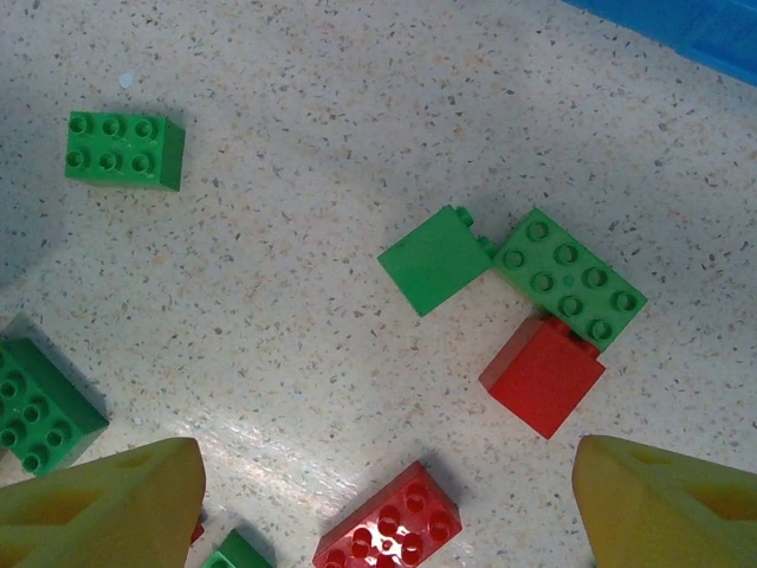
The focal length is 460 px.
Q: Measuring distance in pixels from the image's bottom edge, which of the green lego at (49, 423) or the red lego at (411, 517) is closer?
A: the red lego
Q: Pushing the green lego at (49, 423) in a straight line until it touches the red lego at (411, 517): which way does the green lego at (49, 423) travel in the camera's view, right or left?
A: right
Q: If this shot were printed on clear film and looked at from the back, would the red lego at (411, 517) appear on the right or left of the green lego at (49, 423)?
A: left
